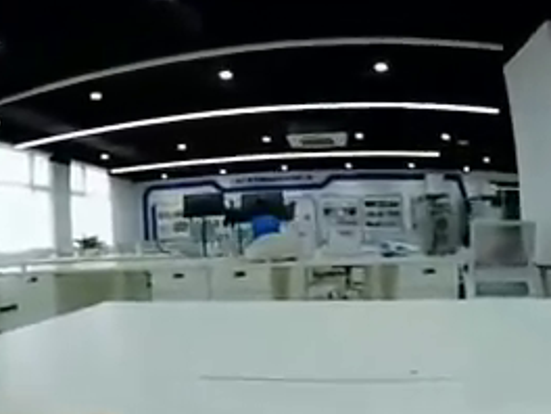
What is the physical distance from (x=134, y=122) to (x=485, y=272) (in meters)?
4.406

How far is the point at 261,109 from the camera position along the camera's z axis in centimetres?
526.0

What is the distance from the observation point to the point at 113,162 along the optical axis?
575.2 cm

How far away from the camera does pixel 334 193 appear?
17.945ft

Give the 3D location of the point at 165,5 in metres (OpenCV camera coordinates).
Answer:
(-0.826, -1.702, 3.307)

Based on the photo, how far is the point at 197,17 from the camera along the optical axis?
11.754 feet

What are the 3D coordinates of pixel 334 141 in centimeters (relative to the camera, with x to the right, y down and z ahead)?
(73.9, -82.1, 539.1)

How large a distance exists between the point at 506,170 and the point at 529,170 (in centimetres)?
212.8

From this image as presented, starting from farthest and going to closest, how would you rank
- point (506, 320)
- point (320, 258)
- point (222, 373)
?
point (320, 258) → point (506, 320) → point (222, 373)

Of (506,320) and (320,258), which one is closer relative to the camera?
(506,320)

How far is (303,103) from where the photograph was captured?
5.264 m

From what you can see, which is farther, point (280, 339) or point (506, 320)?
point (506, 320)

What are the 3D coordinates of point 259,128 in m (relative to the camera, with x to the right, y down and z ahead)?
(-0.176, -0.977, 5.437)

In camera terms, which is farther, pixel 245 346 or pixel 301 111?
pixel 301 111

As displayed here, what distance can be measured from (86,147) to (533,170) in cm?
508.7

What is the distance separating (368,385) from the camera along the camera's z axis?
1.403 feet

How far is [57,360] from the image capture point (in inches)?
20.55

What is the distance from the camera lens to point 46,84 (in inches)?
164.93

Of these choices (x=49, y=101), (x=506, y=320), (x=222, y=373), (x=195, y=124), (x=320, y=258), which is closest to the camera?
(x=222, y=373)

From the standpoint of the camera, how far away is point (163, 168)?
575.3 cm

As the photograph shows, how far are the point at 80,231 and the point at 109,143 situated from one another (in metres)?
1.204

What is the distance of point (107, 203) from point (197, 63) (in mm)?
2172

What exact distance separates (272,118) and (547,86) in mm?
3259
